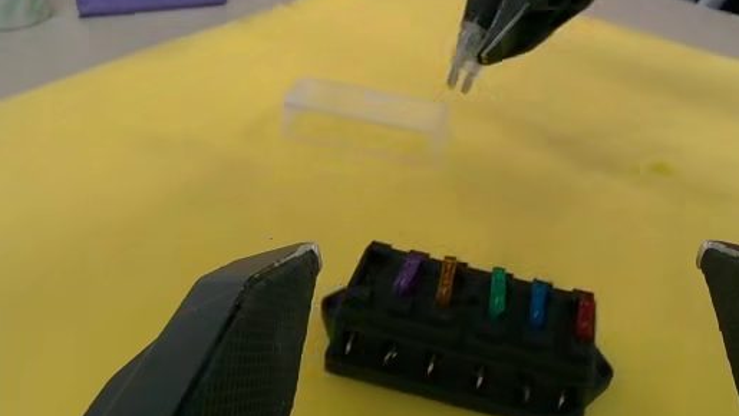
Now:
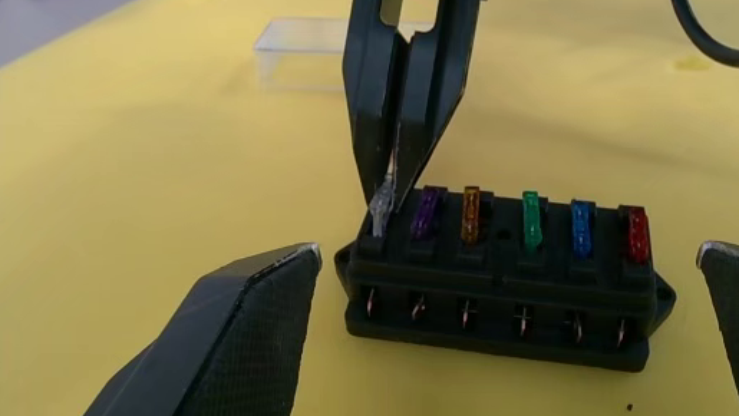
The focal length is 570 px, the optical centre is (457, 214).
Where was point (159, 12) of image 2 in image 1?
[198, 52]
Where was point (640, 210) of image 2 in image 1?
[590, 295]
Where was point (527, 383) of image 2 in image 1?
out of view
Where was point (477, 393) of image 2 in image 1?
out of view
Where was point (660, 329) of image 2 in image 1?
[596, 400]
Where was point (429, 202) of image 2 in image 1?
[413, 265]
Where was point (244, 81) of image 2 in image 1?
[267, 129]
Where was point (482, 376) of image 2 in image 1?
out of view
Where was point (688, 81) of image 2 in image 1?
[658, 185]
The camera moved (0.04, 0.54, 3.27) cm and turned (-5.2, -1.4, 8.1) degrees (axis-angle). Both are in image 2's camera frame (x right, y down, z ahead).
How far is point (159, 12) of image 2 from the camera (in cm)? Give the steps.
Same point in image 1: (198, 52)
Lens distortion: small
Without the rotation = (198, 52) rotated by (5.2, 1.4, -8.1) degrees = (184, 35)
Parallax in x = 184 − 159 = 25 px
Pixels from centre = 184 − 457 = -273 px
Depth = (focal length × move right − pixels from centre × move ahead) / parallax = (570 × 0.04 − (-273) × 3.27) / 25 = (22.8 − (-892.71)) / 25 = 915.51 / 25 = 36.6 cm
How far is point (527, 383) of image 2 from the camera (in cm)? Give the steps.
Same point in image 1: out of view, so can't triangulate
Estimated depth ≈ 17.0 cm
